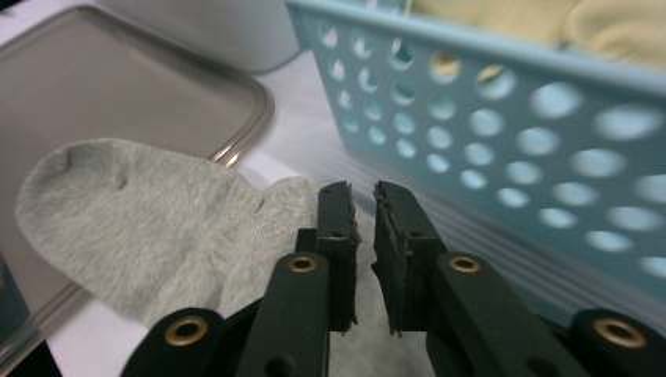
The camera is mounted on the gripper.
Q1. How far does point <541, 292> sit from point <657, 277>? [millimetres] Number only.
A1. 32

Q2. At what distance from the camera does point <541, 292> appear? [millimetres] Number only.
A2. 121

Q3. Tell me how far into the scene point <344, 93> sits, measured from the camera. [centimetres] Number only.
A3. 14.2

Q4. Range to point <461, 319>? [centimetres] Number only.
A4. 5.6

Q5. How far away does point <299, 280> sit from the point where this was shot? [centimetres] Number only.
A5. 6.5

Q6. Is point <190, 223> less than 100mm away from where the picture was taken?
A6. No.

